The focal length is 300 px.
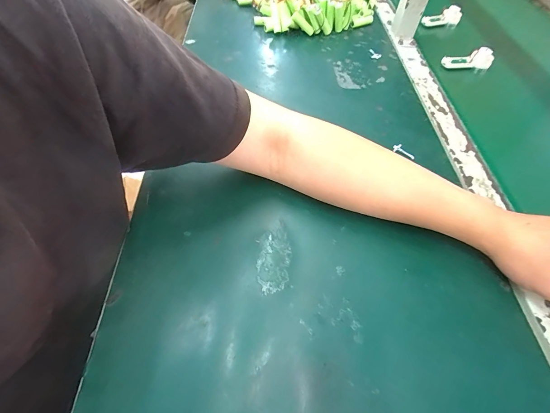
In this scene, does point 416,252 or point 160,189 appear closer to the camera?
point 416,252

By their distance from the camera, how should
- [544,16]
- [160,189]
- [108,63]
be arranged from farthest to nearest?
1. [544,16]
2. [160,189]
3. [108,63]

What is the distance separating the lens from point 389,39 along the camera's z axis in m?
0.595

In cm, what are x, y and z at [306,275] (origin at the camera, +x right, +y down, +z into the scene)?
(3.2, 6.9, 30.2)

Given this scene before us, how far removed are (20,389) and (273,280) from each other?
0.233 m

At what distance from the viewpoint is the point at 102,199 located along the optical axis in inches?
9.75

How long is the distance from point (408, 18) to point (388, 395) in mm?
654

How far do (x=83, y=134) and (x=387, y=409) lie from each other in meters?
0.306

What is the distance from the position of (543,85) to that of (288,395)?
707mm

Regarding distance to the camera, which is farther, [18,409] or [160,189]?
[160,189]

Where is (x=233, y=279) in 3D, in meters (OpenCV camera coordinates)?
(-0.041, 0.072, 0.295)

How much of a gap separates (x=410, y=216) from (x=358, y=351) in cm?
14.6

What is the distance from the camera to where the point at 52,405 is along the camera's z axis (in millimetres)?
274

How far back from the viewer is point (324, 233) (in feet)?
1.090

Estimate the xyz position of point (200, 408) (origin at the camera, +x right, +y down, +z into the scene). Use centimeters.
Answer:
(-5.9, 16.0, 23.9)

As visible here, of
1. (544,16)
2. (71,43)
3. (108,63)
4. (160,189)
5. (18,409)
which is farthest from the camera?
(544,16)

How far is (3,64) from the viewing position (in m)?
0.160

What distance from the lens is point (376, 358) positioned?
0.261 metres

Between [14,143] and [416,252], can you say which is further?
[416,252]

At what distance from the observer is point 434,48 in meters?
0.683

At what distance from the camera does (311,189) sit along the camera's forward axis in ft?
1.089

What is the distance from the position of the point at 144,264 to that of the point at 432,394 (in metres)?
0.279

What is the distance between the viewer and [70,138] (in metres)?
0.202
